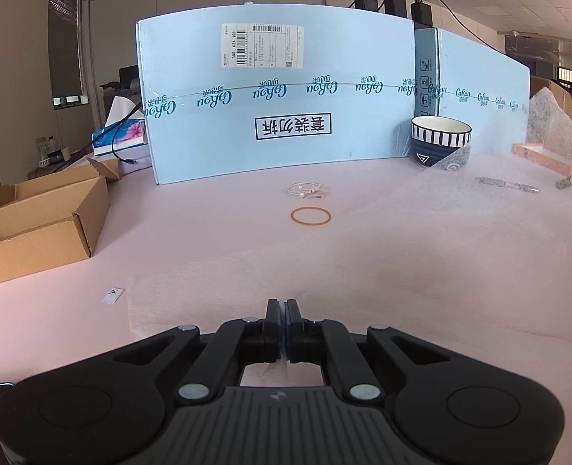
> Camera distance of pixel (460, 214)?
304 mm from the camera.
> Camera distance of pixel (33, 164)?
1690 mm from the camera.
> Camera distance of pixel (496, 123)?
576 mm from the camera.
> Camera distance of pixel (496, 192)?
368 mm from the camera.
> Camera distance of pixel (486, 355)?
138 mm from the camera.
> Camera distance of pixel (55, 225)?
222 mm from the camera.
